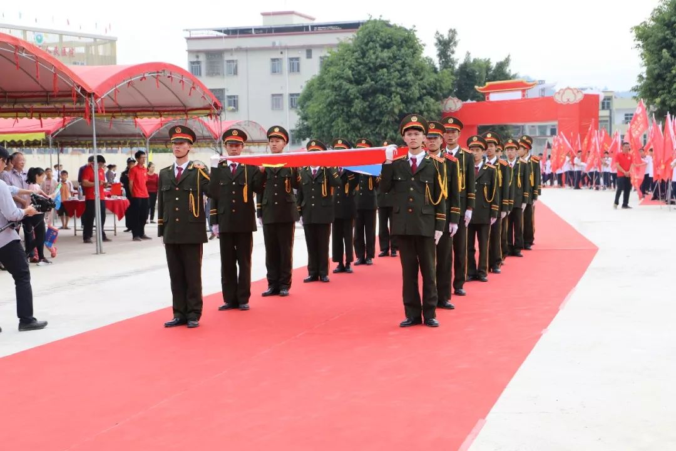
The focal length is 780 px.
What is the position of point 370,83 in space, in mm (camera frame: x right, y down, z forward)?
(1748, -7542, 41438)

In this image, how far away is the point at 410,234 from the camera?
677 cm

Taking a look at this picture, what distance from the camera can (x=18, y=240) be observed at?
23.2 feet

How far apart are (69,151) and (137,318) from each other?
1595 inches

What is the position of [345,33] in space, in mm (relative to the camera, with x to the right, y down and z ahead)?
(574, -15308, 62156)

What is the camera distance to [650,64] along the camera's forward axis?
28438 millimetres

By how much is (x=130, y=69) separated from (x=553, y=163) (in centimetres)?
3087

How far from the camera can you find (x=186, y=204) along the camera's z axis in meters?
7.09

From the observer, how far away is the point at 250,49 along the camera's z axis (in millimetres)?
63750

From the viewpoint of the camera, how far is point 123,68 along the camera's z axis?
13609 mm

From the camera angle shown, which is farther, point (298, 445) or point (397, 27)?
point (397, 27)

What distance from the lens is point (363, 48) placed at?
42812mm

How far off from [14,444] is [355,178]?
692 cm

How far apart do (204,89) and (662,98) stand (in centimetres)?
1906

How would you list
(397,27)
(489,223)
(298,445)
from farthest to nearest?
1. (397,27)
2. (489,223)
3. (298,445)

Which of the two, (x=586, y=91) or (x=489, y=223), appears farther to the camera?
(x=586, y=91)

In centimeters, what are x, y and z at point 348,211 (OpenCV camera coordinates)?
(15, -19, 1073)

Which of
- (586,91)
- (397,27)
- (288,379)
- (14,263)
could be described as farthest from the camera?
(586,91)

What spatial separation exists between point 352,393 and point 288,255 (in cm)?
401

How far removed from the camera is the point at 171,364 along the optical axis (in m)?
5.75

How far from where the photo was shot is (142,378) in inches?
212

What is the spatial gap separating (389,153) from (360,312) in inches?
75.3
